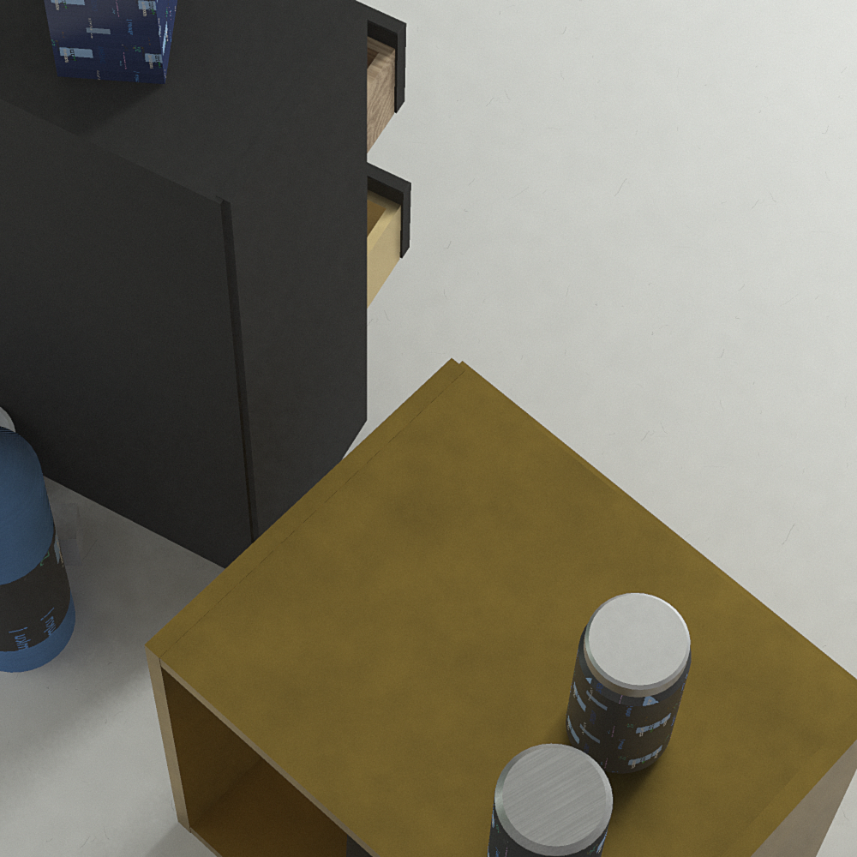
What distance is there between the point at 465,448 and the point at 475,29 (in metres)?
0.667

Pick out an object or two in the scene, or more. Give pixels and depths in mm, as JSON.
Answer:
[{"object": "jar", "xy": [628, 682], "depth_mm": 1460}]

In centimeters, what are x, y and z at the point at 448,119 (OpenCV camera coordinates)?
(1.7, -26.3, 219.6)

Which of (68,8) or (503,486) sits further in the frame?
(503,486)

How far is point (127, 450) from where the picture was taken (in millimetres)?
1898

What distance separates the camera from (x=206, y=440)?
181.1 centimetres

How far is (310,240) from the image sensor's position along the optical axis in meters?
1.699

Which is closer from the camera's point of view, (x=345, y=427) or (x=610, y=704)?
(x=610, y=704)

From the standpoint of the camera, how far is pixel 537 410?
6.772 feet

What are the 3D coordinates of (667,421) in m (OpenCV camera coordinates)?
(0.190, -0.006, 2.062)

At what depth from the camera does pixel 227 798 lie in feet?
6.202

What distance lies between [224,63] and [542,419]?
579mm

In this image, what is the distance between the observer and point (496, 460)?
5.500 feet

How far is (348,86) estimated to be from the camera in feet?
5.333

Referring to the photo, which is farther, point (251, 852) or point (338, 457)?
point (338, 457)

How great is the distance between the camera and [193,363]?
171.8 cm

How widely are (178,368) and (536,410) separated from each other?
41.6 centimetres

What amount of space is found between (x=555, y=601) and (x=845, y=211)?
66.2 centimetres
